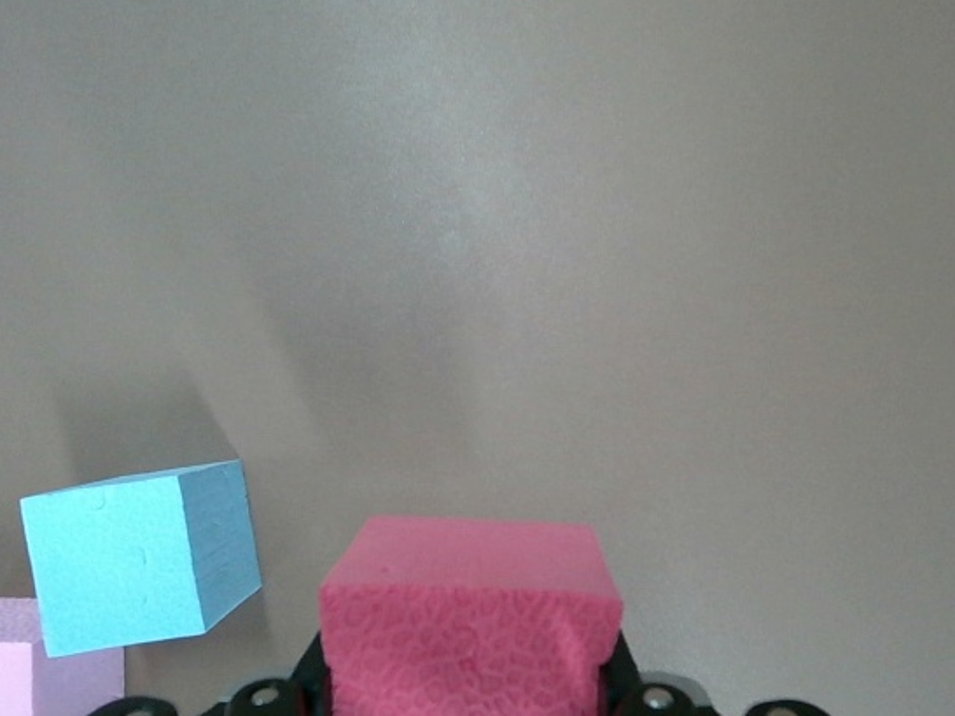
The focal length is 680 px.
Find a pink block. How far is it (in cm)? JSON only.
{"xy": [469, 632], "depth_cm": 12.4}
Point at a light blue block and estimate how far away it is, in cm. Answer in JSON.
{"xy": [144, 559], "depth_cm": 24.6}
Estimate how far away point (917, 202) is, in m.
0.308
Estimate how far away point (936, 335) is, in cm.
31.0
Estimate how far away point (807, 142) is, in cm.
30.5
